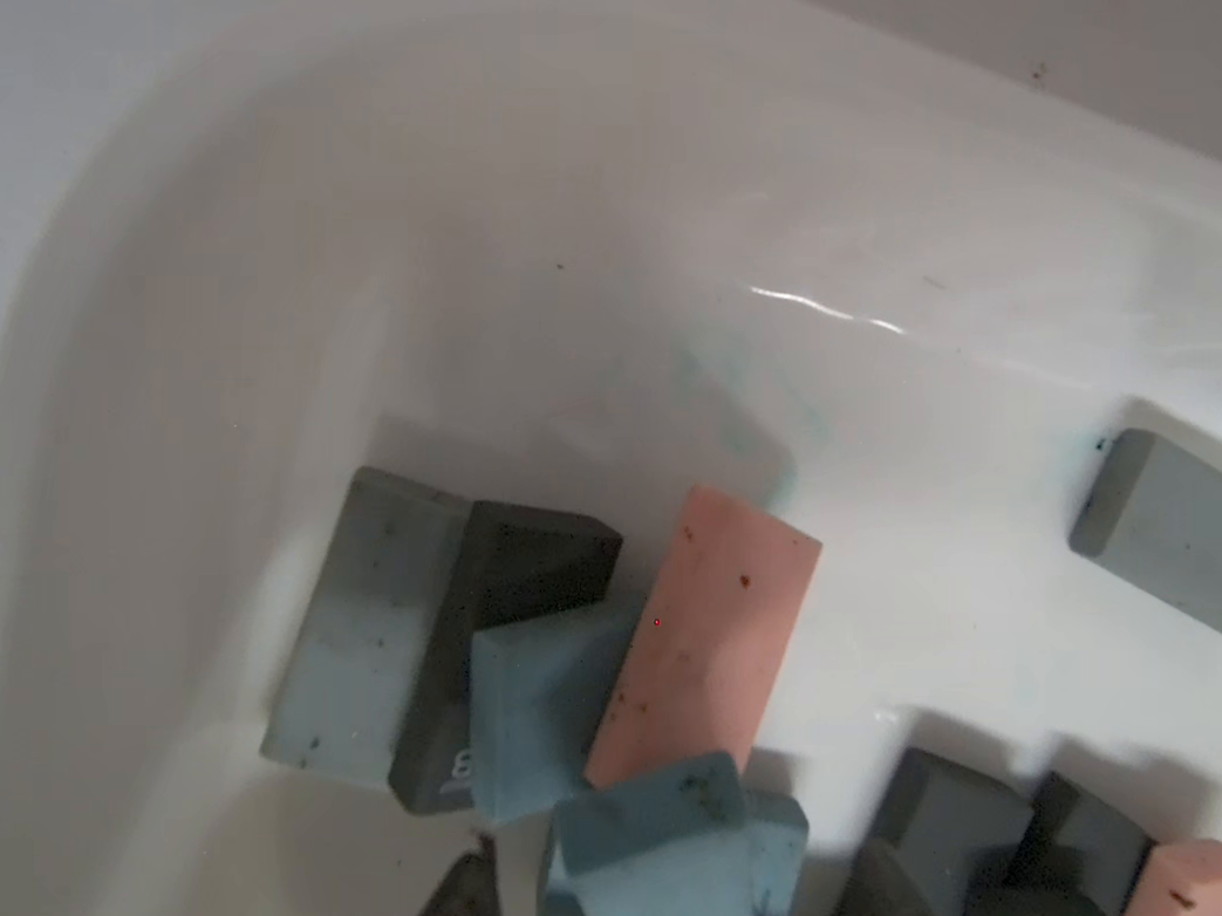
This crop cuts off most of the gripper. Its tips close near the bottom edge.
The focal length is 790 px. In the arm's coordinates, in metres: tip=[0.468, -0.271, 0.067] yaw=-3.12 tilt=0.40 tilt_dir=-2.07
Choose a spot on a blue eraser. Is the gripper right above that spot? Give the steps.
Blue eraser: pixel (541, 665)
Spot straight below the gripper: (648, 825)
Offset right in the image ≈ -0.013 m
Offset up in the image ≈ 0.017 m
Image right, in the arm's axes = (cos(yaw), sin(yaw)) = (cos(-3.12), sin(-3.12)) = (-1.000, -0.022)
Image up, in the arm's axes = (-sin(yaw), cos(yaw)) = (0.022, -1.000)
Move = offset right × image right + offset up × image up = -0.013 × (-1.000, -0.022) + 0.017 × (0.022, -1.000) = (0.013, -0.017) m
Goal = tip + move = (0.468, -0.271) + (0.013, -0.017) = (0.481, -0.288) m
Distance to move = √(0.013² + (-0.017)²) = 0.021 m
Lined up (within 0.02 m)? 0.021 ≥ 0.02, so no
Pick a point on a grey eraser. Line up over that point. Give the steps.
Grey eraser: pixel (1174, 524)
Spot straight below the gripper: (648, 825)
Offset right in the image ≈ 0.103 m
Offset up in the image ≈ 0.029 m
Image right, in the arm's axes = (cos(yaw), sin(yaw)) = (cos(-3.12), sin(-3.12)) = (-1.000, -0.022)
Image up, in the arm's axes = (-sin(yaw), cos(yaw)) = (0.022, -1.000)
Move = offset right × image right + offset up × image up = 0.103 × (-1.000, -0.022) + 0.029 × (0.022, -1.000) = (-0.102, -0.031) m
Goal = tip + move = (0.468, -0.271) + (-0.102, -0.031) = (0.366, -0.302) m
Distance to move = √((-0.102)² + (-0.031)²) = 0.107 m
Lined up before moving (within 0.02 m)? 0.107 ≥ 0.02, so no
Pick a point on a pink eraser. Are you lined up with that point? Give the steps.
Pink eraser: pixel (721, 612)
Spot straight below the gripper: (648, 825)
Offset right in the image ≈ 0.013 m
Offset up in the image ≈ 0.023 m
Image right, in the arm's axes = (cos(yaw), sin(yaw)) = (cos(-3.12), sin(-3.12)) = (-1.000, -0.022)
Image up, in the arm's axes = (-sin(yaw), cos(yaw)) = (0.022, -1.000)
Move = offset right × image right + offset up × image up = 0.013 × (-1.000, -0.022) + 0.023 × (0.022, -1.000) = (-0.012, -0.023) m
Goal = tip + move = (0.468, -0.271) + (-0.012, -0.023) = (0.456, -0.294) m
Distance to move = √((-0.012)² + (-0.023)²) = 0.026 m
Lined up (within 0.02 m)? 0.026 ≥ 0.02, so no
